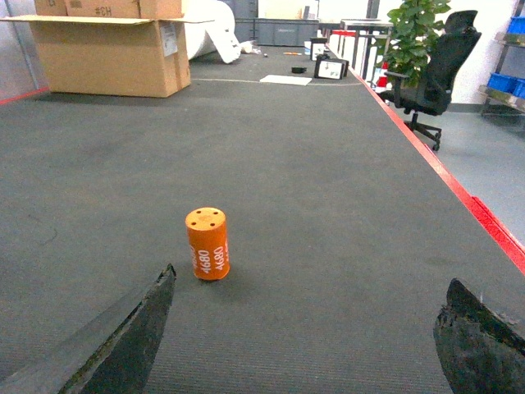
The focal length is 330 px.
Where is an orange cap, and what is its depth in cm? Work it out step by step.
Location: (208, 243)
Endpoints: (204, 207), (210, 279)
Size in pixels = √((210 - 204)² + (279 - 207)²) = 72 px
Actual size ≈ 8.7 cm
Depth = focal length × actual size / size in pixels = 330 × 8.7 / 72 = 39.9 cm
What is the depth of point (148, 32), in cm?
105.2
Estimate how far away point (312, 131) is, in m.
0.90
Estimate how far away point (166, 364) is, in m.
0.31
